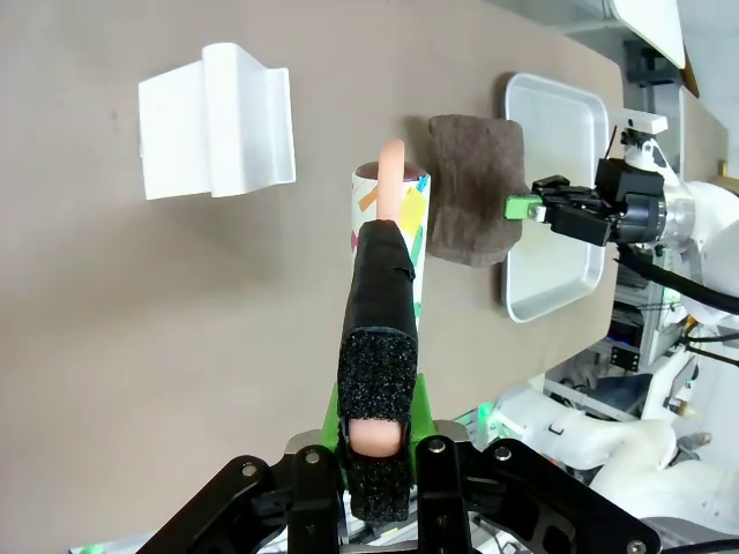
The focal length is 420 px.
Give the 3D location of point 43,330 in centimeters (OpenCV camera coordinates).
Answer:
(-29.0, 2.8, 27.9)

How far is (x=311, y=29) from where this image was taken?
13.66 inches

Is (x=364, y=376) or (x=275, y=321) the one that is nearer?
(x=364, y=376)

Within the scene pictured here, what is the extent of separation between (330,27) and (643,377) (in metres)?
2.47

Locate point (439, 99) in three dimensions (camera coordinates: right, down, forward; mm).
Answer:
(73, -236, 453)

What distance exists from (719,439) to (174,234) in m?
3.94

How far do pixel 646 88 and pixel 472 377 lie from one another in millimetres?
3500

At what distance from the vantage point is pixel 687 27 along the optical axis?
2.18 meters

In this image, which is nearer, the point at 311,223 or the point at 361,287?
the point at 361,287

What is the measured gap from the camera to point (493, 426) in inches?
34.33

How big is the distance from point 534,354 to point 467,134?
45.5 centimetres

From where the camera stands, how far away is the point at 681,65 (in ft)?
3.10

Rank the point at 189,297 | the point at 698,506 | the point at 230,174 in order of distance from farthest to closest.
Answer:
the point at 698,506 → the point at 189,297 → the point at 230,174

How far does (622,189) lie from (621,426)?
60.8 centimetres

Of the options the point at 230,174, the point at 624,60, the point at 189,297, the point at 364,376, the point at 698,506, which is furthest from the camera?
the point at 624,60

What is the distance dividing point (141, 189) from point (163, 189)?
2.6cm

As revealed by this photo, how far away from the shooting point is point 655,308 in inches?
62.53

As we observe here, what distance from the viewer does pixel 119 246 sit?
0.31 meters

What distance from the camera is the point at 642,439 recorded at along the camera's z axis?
0.69 meters

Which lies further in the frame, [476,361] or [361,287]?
[476,361]

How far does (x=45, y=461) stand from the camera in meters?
0.29

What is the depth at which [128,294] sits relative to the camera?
12.59 inches

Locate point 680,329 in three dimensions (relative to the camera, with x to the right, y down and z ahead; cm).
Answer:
(164.4, 16.9, 184.4)
